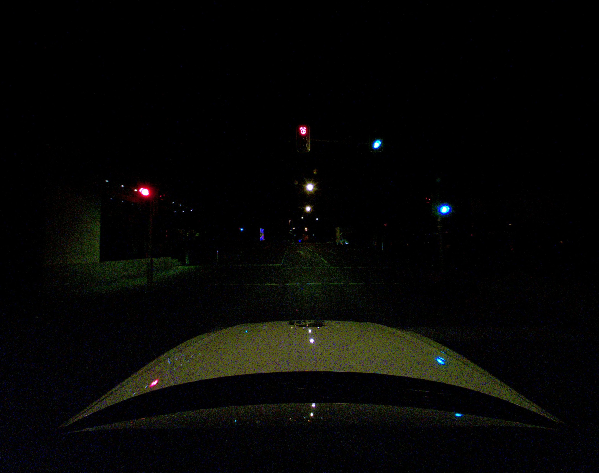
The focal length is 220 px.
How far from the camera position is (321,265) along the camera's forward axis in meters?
12.3

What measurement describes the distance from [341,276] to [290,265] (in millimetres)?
3952

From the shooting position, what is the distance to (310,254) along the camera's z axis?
19.7 meters

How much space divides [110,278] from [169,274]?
6.02ft

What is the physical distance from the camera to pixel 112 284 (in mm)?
7100

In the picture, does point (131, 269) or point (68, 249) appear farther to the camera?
point (131, 269)

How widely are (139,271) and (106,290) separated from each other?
9.40ft

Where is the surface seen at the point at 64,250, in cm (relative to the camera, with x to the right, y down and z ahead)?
(-671, 42, 628)

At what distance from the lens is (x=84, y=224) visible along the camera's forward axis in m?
6.84

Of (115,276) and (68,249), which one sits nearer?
(68,249)

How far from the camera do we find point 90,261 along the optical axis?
700 cm

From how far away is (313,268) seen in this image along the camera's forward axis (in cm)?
1085

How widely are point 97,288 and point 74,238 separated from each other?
159cm

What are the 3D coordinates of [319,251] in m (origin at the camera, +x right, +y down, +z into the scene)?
(1.64, 1.73, 23.94)

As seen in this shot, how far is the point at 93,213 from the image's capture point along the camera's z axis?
715 cm

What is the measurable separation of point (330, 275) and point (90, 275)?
8.02 meters

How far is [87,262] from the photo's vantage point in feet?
22.7

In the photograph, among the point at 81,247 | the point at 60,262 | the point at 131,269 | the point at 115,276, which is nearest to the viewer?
the point at 60,262

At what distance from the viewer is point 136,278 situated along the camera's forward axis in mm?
8291

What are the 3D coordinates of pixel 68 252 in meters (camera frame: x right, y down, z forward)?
(-6.68, 0.48, 6.36)

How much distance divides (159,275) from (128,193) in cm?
321

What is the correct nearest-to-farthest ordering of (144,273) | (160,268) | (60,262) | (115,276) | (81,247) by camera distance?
(60,262) → (81,247) → (115,276) → (144,273) → (160,268)
